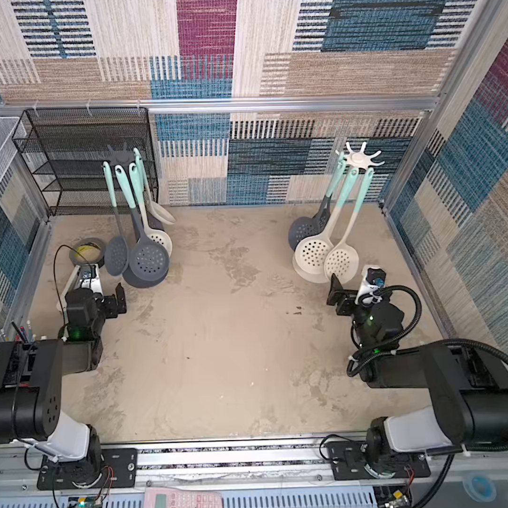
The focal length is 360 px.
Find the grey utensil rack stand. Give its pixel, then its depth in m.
(122, 157), 0.762 m
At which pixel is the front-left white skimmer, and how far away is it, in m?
(158, 240), 0.954 m
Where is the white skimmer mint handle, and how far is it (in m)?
(162, 213), 1.065 m
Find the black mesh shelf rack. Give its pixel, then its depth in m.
(66, 147), 1.082 m
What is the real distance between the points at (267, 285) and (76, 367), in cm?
58.6
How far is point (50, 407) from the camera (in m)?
0.468
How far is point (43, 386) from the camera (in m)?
0.466
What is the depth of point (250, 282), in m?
1.037
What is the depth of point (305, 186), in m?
1.212
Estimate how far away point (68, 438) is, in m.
0.587
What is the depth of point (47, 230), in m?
1.206
